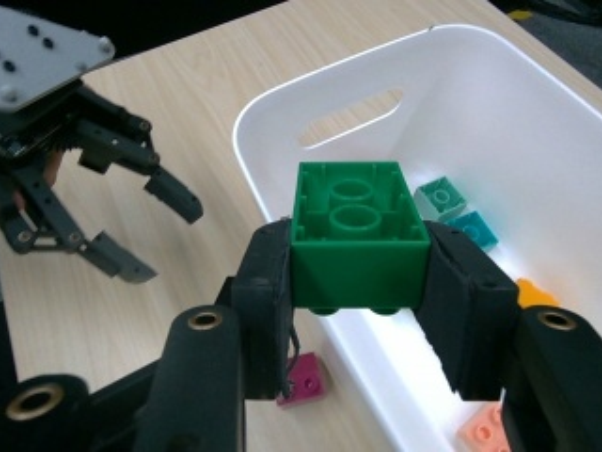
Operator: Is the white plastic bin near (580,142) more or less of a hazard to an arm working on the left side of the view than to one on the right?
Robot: less
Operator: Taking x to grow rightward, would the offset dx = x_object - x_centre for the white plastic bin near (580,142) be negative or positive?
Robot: positive
